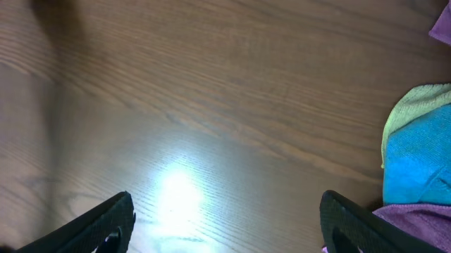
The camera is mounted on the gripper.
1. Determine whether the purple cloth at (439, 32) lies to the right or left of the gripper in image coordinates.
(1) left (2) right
2
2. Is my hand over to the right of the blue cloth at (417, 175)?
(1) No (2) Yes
1
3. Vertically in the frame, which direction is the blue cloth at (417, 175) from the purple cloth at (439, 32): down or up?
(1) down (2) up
1
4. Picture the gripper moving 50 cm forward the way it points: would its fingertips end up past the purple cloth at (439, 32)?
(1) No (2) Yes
2
